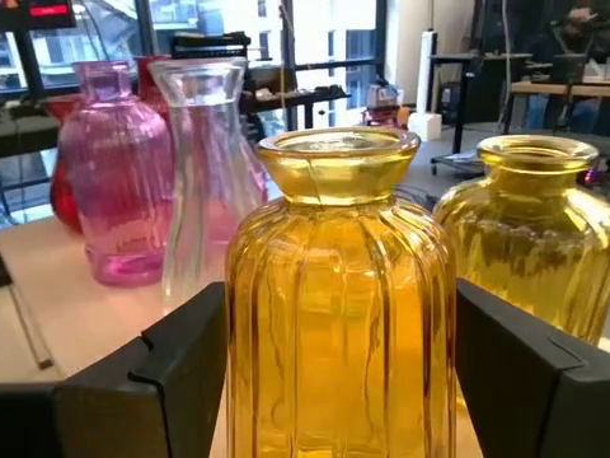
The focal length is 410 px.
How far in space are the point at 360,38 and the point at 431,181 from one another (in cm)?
194.3

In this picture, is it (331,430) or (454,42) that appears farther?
(454,42)

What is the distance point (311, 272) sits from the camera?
8.0 cm

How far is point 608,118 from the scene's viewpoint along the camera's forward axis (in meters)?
2.65

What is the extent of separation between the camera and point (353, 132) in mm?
97

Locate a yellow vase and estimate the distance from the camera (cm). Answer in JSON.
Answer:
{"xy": [341, 293], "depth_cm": 7.8}

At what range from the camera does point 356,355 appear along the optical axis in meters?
0.08

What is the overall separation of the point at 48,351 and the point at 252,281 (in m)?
0.17

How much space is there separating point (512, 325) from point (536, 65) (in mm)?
3071

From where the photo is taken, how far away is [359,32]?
170.02 inches

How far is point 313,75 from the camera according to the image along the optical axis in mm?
3994

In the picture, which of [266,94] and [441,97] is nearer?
[266,94]

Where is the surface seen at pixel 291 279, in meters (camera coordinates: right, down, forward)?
(-0.003, 0.010, 0.080)

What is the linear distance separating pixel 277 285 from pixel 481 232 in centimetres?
9.2

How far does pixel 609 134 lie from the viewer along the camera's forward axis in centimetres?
265.6

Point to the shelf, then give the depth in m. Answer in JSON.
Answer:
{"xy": [33, 286], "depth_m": 0.251}

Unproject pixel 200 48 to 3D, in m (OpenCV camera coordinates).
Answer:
(-0.607, -1.039, 2.365)

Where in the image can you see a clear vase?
[200,166]

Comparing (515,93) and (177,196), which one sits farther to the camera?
(515,93)

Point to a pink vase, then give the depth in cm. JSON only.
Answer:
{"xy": [117, 178], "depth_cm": 22.8}

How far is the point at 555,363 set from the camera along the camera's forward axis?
6.6 centimetres
